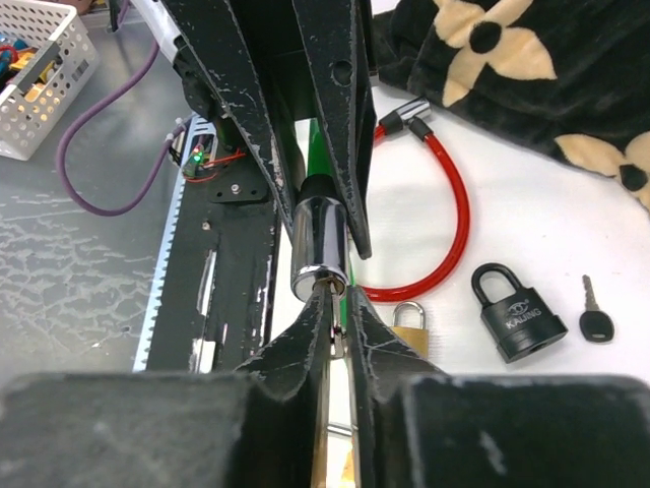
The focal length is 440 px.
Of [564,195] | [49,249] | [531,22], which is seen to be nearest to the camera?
[531,22]

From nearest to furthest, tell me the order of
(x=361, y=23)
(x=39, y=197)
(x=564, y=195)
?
(x=361, y=23) < (x=564, y=195) < (x=39, y=197)

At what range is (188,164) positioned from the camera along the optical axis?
0.522 metres

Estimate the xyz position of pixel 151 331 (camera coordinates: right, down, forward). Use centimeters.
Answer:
(-17.3, 8.8, 44.5)

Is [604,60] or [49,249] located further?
[49,249]

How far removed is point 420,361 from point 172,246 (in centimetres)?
44.4

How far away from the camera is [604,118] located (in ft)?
1.277

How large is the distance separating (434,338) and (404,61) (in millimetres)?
321

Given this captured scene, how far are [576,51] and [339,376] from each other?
0.411 meters

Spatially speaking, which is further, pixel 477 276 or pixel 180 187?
pixel 180 187

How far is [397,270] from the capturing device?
1.419 feet

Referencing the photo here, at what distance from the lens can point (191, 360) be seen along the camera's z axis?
1.387 ft

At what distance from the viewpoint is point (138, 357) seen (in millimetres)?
434

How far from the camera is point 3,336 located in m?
0.472

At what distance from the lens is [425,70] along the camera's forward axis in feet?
1.616

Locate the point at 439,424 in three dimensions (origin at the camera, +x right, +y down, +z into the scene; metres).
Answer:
(0.008, 0.013, 0.032)

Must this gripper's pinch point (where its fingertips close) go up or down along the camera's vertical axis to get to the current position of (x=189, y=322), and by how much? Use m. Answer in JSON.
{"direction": "down", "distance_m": 0.061}

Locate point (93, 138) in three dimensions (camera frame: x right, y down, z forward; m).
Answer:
(-0.305, -0.139, 0.592)

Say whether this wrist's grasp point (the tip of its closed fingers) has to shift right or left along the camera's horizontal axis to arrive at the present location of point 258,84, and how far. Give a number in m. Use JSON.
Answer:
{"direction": "left", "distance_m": 0.029}

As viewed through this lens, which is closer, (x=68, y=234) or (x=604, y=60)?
(x=604, y=60)

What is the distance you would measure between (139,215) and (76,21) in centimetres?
29.6

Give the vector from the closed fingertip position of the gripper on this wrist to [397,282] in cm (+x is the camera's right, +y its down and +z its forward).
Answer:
(6.6, 2.0, 27.8)

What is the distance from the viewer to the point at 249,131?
17.4cm

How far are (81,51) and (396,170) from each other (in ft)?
1.557

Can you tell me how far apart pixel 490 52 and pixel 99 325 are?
0.480m

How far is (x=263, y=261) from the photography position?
0.461 m

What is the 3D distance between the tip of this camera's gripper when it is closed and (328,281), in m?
0.006
